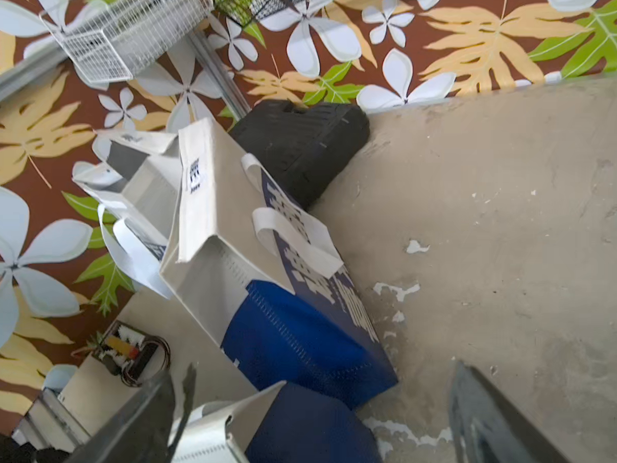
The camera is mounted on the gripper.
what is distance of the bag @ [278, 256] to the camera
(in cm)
It's roughly 27.6 cm from the lens.
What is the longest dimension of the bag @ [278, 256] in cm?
28.6 cm end to end.
